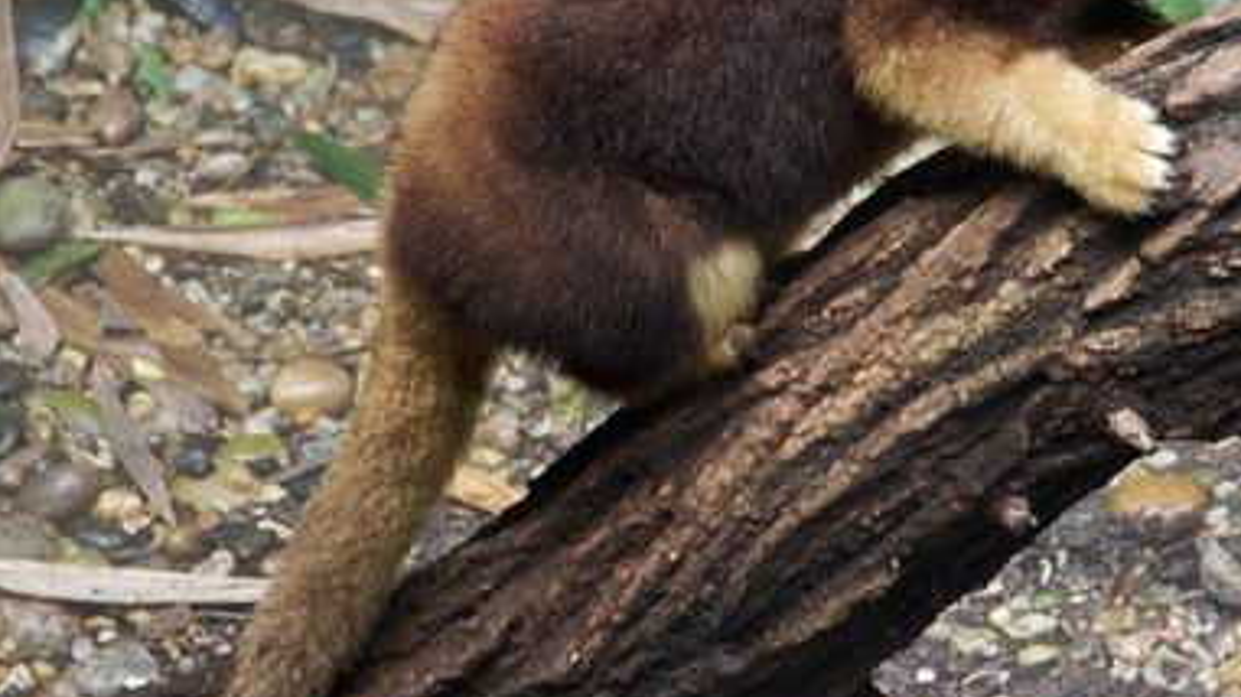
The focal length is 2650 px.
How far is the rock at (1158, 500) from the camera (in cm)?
580.5
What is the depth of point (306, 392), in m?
6.25
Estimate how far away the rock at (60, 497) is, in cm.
591.4
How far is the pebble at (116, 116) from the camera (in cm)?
691.0
